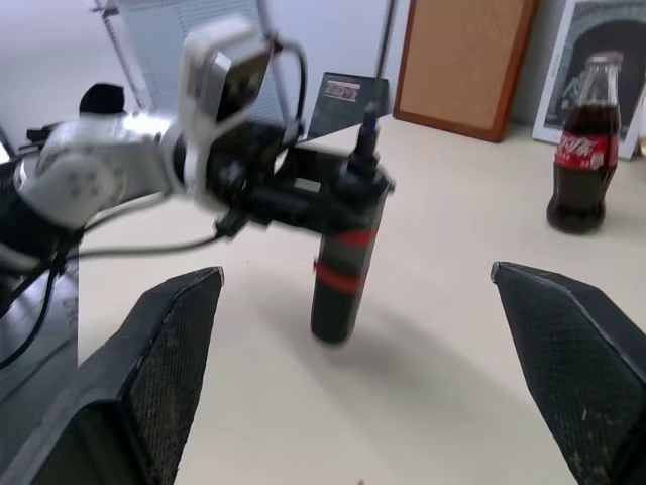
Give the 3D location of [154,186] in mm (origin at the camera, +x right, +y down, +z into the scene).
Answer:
(-114, -40, 276)

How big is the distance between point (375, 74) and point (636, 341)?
99.8 centimetres

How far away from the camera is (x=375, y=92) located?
3.165 feet

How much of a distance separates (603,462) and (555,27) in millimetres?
757

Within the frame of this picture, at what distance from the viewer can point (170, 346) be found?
69mm

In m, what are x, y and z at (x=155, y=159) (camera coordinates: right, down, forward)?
(-0.108, -0.056, 0.263)

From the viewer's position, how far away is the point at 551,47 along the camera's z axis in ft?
2.108

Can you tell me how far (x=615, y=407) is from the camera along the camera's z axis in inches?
2.41

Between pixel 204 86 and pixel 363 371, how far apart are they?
9.19 inches

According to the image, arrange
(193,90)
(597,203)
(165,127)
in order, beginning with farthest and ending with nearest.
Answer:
1. (597,203)
2. (165,127)
3. (193,90)

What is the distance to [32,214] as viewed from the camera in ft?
0.852

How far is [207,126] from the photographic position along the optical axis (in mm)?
206

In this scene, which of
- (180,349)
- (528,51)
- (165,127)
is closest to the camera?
(180,349)

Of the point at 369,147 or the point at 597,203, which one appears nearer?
the point at 369,147

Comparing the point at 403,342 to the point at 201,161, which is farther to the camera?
the point at 403,342

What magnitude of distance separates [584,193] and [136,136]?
1.415 feet

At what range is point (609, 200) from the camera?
1.569 feet

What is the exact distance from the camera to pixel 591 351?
0.217 ft

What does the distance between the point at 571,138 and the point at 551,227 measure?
3.96 inches

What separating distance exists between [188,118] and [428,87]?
671 mm

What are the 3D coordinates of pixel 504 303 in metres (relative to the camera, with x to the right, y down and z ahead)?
(0.046, 0.015, 0.098)

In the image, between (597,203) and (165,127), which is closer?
(165,127)

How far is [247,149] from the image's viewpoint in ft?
0.714
